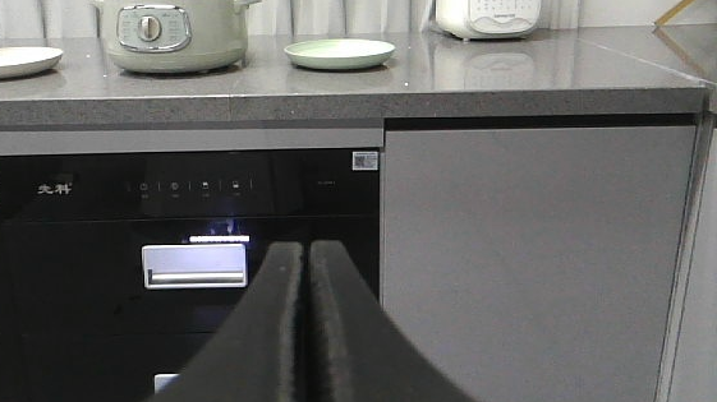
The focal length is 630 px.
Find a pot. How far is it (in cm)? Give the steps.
Location: (152, 32)
Opposite edges: (101, 31), (246, 29)
Apparent size = sqrt((246 - 101)**2 + (31 - 29)**2) = 145 px
Physical size ~ 24.1 cm
Distance from the camera = focal length * physical size / apparent size = 630 * 24.1 / 145 = 104.7 cm
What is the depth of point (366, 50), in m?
1.179
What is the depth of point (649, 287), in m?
1.004
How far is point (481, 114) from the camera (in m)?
0.920
